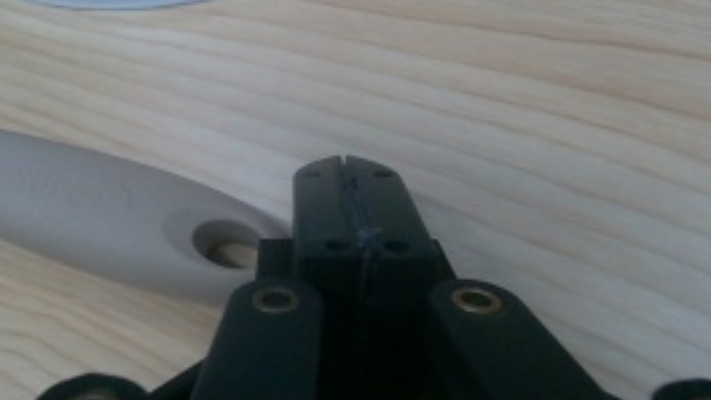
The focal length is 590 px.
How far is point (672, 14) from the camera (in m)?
0.13
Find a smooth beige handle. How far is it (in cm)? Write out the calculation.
Location: (108, 216)
Endpoints: (22, 244), (51, 143)
Apparent size = sqrt((51 - 22)^2 + (244 - 143)^2) = 105 px
True size ≈ 2.0 cm
Distance = focal length * true size / apparent size = 590 * 2.0 / 105 = 11.2 cm
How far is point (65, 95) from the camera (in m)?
0.15
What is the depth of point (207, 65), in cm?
14.3
